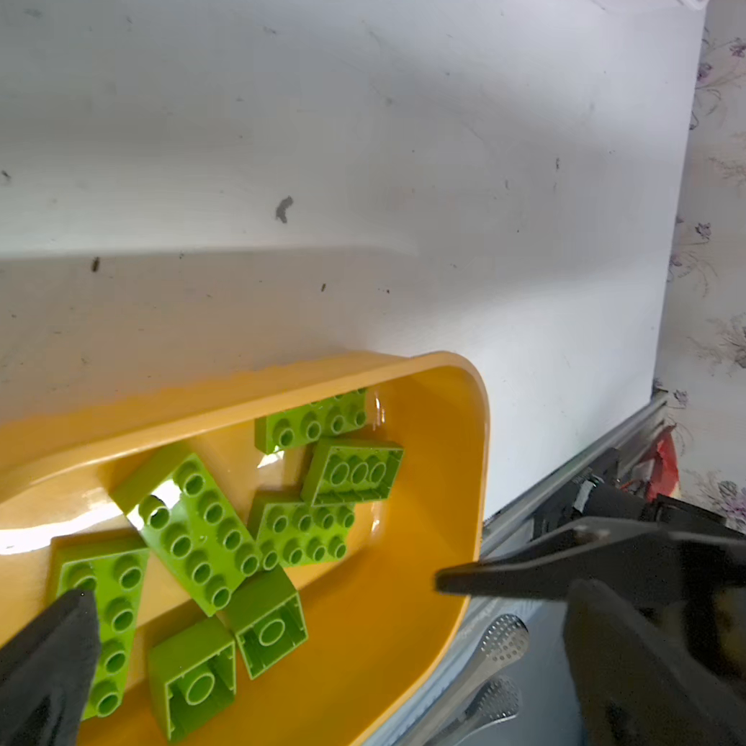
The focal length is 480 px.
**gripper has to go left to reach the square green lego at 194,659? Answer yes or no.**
yes

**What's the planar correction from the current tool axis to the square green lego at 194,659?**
left: 6.1 centimeters; down: 11.8 centimeters

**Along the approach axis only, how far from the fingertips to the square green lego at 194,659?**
approx. 6.3 centimeters

